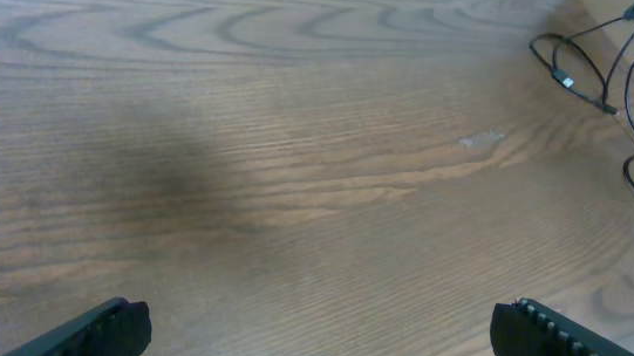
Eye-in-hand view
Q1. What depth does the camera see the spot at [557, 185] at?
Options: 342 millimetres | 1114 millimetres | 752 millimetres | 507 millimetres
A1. 507 millimetres

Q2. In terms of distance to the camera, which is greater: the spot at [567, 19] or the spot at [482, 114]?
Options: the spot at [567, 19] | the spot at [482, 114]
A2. the spot at [567, 19]

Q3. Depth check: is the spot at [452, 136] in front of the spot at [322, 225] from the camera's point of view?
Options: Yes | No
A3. No

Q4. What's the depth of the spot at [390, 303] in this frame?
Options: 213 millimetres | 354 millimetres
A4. 354 millimetres

